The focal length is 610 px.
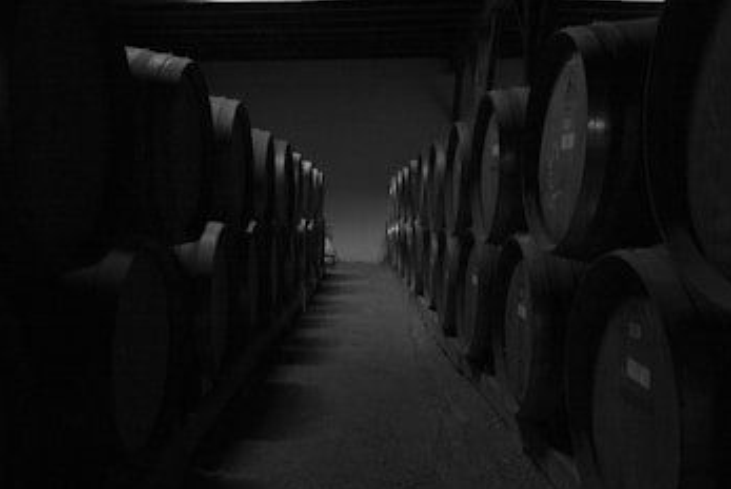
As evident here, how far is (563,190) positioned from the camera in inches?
82.9

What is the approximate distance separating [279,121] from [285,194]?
832 centimetres

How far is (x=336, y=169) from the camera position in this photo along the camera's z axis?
13232 mm

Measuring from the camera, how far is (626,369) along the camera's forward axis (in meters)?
1.59

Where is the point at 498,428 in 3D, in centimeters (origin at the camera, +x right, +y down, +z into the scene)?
(65, 90, 302)

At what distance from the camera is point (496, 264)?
117 inches

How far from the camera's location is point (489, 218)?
121 inches

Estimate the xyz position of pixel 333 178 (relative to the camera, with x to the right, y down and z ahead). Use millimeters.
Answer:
(-695, -1451, 13232)

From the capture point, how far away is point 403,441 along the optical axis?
9.48 feet

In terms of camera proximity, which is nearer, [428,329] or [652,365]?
[652,365]

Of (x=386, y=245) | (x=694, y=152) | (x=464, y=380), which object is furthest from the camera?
(x=386, y=245)

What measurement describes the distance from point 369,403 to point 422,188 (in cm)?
257

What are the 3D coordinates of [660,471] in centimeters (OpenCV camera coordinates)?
(67, 52, 141)

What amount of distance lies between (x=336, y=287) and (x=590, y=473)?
7300mm

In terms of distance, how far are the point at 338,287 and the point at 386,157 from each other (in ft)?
16.4

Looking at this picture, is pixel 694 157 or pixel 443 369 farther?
pixel 443 369

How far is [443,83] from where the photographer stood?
13010 mm

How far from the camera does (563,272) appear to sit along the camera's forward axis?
7.57 ft

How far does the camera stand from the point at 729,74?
119cm

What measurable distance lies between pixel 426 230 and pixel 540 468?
325 centimetres

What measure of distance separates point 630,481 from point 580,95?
117cm

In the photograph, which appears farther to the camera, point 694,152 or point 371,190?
point 371,190

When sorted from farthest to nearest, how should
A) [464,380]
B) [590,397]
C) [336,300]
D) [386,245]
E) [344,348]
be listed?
[386,245]
[336,300]
[344,348]
[464,380]
[590,397]
